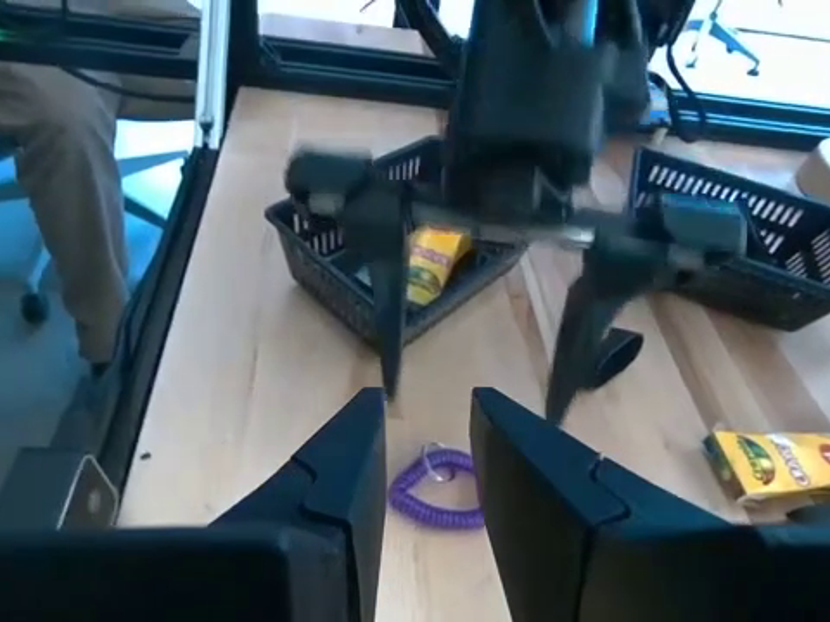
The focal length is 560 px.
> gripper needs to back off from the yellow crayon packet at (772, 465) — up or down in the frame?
Up.
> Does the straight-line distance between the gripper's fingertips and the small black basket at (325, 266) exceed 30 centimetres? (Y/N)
N.
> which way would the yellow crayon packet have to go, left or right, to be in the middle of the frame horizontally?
Left.
